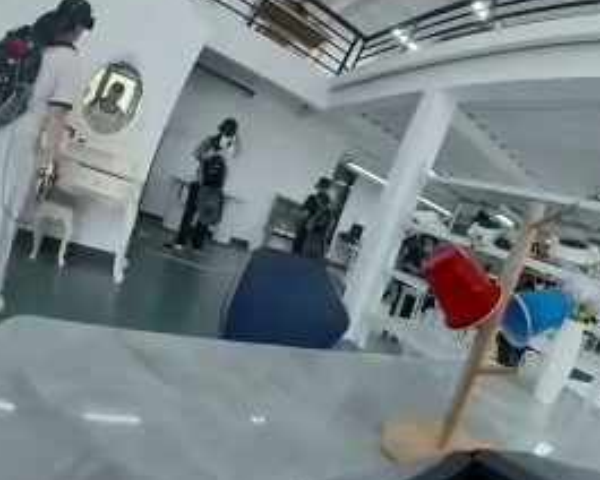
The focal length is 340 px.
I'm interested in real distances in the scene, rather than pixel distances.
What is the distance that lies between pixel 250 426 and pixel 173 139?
17.647 ft

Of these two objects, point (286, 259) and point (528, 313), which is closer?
point (528, 313)

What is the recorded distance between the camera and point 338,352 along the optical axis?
2.126 ft

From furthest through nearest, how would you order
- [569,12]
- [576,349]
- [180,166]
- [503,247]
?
1. [180,166]
2. [569,12]
3. [503,247]
4. [576,349]

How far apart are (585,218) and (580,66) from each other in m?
1.03

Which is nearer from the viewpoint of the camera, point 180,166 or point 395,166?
point 395,166

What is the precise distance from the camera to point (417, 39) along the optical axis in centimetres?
404.4

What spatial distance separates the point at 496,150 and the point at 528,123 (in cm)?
86.1

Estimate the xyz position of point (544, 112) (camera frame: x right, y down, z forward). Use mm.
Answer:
(2164, -1333, 2613)

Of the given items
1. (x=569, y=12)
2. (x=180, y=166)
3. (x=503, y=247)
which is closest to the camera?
(x=503, y=247)

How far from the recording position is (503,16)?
268.3 cm

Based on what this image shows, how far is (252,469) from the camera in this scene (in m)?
0.29

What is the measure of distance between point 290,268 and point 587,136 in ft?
10.63

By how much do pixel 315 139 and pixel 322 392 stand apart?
5.54 m

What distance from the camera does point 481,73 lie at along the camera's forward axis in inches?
93.50

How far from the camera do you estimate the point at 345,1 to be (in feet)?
21.50

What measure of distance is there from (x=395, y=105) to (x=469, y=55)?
4.274 ft

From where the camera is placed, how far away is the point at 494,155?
3806mm

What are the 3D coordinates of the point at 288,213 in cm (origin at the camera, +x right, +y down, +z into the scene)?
(-17.4, -39.3, 550.7)

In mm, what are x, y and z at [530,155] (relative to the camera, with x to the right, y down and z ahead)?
(2746, -1183, 3581)

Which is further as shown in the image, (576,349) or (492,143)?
(492,143)

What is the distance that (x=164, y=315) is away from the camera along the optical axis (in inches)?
102.12

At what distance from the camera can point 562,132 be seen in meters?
2.71
